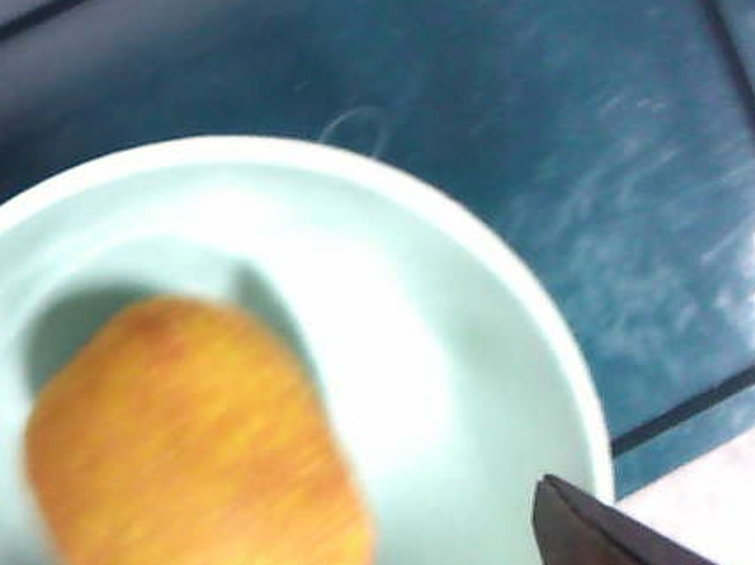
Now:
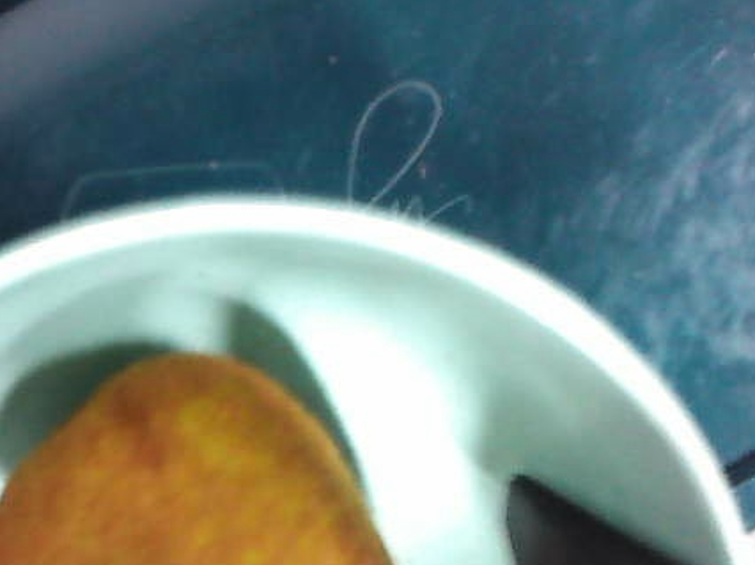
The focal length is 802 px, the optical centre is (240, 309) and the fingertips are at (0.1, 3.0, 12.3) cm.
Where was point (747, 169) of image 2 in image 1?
[632, 196]
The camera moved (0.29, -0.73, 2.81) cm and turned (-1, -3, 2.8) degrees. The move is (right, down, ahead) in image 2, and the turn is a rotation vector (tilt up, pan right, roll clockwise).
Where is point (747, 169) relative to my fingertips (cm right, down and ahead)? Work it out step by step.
Same point in image 1: (632, 196)
Lens distortion: small
Corrected for the turn = (632, 196) rotated by (1, 3, -2.8) degrees = (680, 158)
Disparity in x = 680 - 747 = -67 px
Pixels from centre = 680 - 240 = 440 px
Depth = (focal length * move right - pixels from centre * move ahead) / disparity = (802 * 0.29 - 440 * 2.81) / (-67) = (232.58 - 1236.4) / (-67) = -1003.82 / (-67) = 15.0 cm
Right of the camera = (x - centre x) * depth / focal length = (747 - 240) * 15.0 / 802 = 9.5 cm
Down from the camera = (y - centre y) * depth / focal length = (169 - 309) * 15.0 / 802 = -2.6 cm
From the fingertips = (right, down, depth) - fingertips = (9.5, -2.6, 15.0) - (0.1, 3.0, 12.3) = (9.4, -5.6, 2.7) cm
Is that point where the fingertips would close? no
